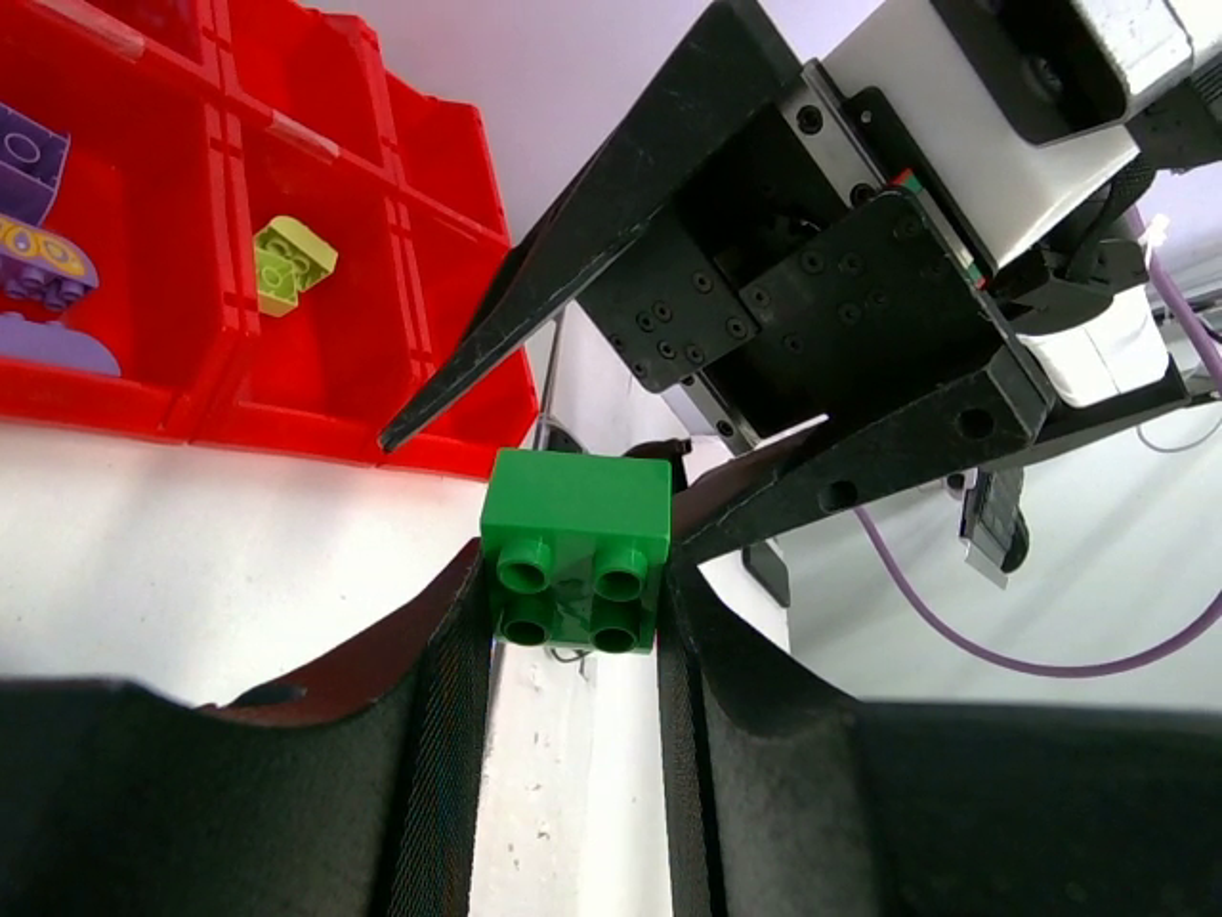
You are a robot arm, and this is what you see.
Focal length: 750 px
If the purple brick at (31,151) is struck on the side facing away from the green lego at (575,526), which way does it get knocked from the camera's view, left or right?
Right
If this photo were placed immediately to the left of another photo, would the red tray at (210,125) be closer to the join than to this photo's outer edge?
No
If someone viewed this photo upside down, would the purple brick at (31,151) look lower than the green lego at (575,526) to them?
Yes
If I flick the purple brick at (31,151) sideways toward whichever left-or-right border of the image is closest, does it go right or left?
Left
